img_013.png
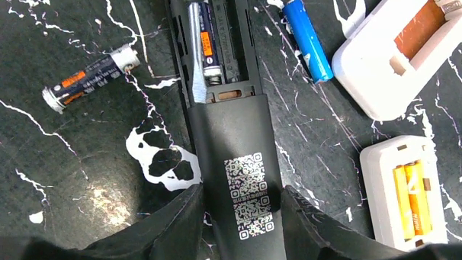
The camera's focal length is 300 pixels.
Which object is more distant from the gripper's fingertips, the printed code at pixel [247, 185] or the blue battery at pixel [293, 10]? The blue battery
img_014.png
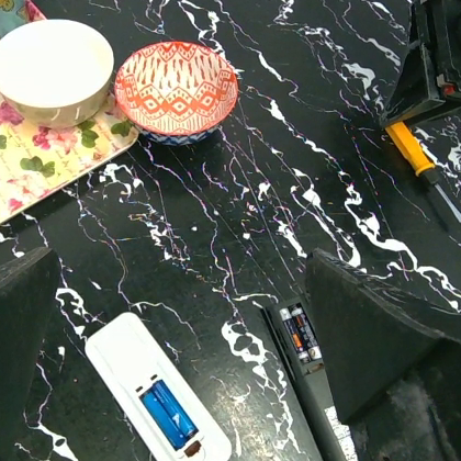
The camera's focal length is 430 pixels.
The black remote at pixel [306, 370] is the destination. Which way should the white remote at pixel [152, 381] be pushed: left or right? Right
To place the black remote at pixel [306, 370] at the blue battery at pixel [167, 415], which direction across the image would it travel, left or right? Left
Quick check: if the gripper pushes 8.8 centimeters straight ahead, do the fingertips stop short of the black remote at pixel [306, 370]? No
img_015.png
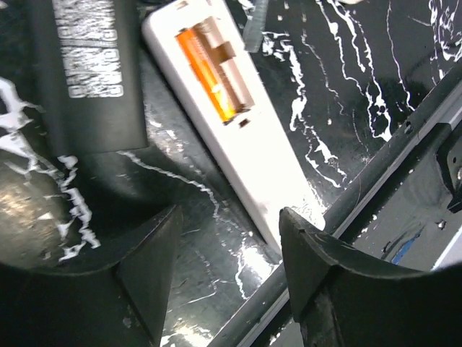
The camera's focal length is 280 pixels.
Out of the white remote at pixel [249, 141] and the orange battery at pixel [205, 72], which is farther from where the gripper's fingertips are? The orange battery
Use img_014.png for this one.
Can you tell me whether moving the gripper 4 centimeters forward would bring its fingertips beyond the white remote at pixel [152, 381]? Yes
